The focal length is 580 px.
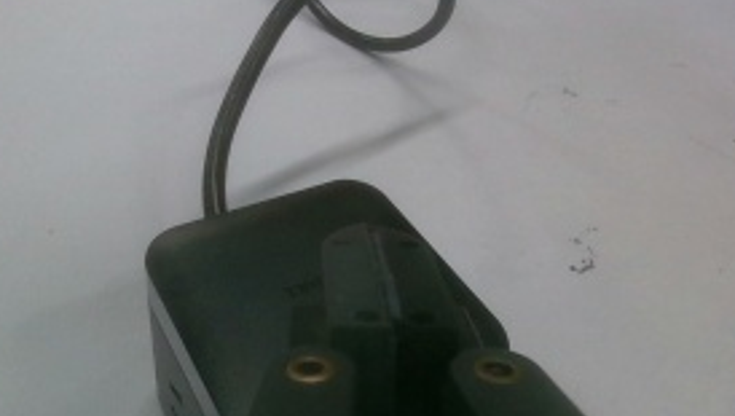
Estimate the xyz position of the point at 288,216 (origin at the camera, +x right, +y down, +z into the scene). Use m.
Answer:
(-0.017, 0.002, 0.123)

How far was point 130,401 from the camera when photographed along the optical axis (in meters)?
0.14

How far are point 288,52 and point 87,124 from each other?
0.11m

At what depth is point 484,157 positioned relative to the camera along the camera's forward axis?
0.26 metres

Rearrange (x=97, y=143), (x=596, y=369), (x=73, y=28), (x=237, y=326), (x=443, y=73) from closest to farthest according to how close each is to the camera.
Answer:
1. (x=237, y=326)
2. (x=596, y=369)
3. (x=97, y=143)
4. (x=73, y=28)
5. (x=443, y=73)

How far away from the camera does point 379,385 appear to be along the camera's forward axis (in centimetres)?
7.6

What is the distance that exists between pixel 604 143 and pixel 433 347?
0.24m

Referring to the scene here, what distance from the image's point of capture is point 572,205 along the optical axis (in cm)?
24.9

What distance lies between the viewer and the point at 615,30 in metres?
0.39

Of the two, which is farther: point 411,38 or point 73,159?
point 411,38

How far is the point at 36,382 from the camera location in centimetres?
14.2

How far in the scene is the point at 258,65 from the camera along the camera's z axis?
0.19 m

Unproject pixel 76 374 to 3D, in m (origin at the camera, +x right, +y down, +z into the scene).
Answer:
(-0.078, 0.045, 0.147)

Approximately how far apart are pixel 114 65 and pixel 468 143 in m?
0.16

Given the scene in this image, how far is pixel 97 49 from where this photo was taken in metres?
0.26

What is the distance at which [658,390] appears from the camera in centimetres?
18.8

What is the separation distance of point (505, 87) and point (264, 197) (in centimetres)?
15.7

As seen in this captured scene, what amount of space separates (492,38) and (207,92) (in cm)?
17.7

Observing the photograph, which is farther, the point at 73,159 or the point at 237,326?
the point at 73,159

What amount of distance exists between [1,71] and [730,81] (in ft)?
1.30

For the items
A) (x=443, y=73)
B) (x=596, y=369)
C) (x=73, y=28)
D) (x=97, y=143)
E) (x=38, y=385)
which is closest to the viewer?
(x=38, y=385)

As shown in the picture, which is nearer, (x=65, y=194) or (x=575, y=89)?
(x=65, y=194)

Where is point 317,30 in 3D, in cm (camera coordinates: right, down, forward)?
(-2.7, -9.4, 31.3)
